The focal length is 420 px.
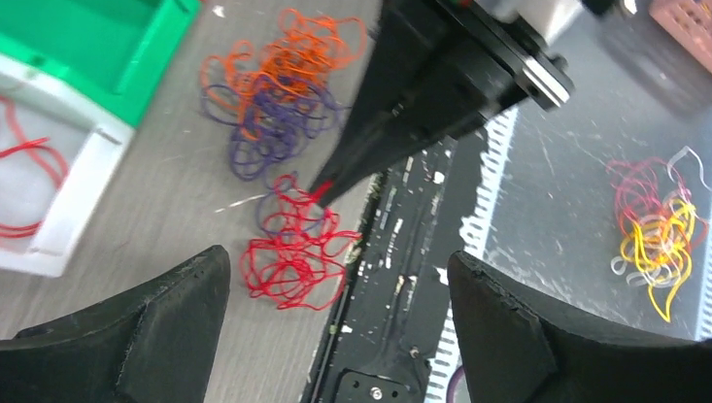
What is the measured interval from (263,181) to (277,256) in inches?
2.72

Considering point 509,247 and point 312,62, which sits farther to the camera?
point 509,247

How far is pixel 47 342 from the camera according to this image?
6.5 cm

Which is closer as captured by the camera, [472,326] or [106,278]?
[472,326]

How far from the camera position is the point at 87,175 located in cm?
29.3

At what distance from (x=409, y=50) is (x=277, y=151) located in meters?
0.248

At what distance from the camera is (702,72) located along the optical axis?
0.610m

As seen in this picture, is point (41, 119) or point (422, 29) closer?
point (422, 29)

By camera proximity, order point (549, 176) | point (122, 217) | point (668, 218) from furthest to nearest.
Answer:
point (668, 218) → point (549, 176) → point (122, 217)

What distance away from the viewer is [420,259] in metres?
0.420

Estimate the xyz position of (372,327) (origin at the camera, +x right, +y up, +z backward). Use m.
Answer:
(0.015, -0.119, -0.394)

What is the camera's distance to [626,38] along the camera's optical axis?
0.564 m

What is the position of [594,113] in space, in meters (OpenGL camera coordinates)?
(0.295, 0.109, -0.526)

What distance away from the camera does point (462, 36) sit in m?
0.145

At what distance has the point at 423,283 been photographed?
1.368ft

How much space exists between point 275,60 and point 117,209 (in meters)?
0.191

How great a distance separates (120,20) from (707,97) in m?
0.745

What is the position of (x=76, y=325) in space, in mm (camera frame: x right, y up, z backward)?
(-53, -24, -77)

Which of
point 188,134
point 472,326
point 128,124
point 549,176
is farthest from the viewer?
point 549,176

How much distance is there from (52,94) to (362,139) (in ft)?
0.691

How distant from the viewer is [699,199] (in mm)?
574

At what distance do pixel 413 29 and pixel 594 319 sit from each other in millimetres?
106

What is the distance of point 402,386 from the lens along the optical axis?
0.392 m
